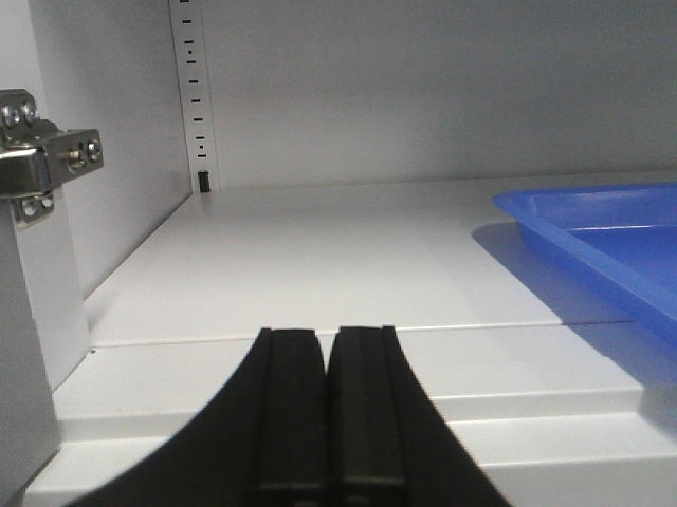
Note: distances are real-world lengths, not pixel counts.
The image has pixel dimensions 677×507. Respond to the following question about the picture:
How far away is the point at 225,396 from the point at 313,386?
15mm

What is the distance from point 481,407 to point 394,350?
4.38 inches

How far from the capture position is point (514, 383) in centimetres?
20.2

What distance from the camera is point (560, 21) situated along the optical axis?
0.55 metres

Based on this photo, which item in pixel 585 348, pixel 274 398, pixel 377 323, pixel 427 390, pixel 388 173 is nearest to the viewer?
pixel 274 398

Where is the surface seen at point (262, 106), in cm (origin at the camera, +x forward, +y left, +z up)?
(56.2, 6.7, 13.4)

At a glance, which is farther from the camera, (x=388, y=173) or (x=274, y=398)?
(x=388, y=173)

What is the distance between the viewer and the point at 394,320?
258 millimetres

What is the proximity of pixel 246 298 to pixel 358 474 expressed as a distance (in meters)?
0.23

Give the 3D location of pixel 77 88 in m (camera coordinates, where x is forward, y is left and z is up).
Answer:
(0.309, 0.145, 0.084)

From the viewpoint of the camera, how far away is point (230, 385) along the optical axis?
0.295ft

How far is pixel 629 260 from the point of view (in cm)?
31.8

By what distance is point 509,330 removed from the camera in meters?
0.24

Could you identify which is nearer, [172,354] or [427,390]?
[427,390]

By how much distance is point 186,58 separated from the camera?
543mm

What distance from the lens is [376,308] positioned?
0.27 m

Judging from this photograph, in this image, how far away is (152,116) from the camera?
1.491ft

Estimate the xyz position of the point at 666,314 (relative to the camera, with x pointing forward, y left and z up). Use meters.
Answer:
(0.203, -0.131, -0.032)

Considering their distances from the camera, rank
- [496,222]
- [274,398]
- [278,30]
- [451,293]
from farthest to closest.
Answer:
[278,30]
[496,222]
[451,293]
[274,398]

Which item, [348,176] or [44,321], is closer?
[44,321]

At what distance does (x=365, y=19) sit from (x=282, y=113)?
12.8 centimetres

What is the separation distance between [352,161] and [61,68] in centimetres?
34.4

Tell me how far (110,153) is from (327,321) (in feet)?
0.65
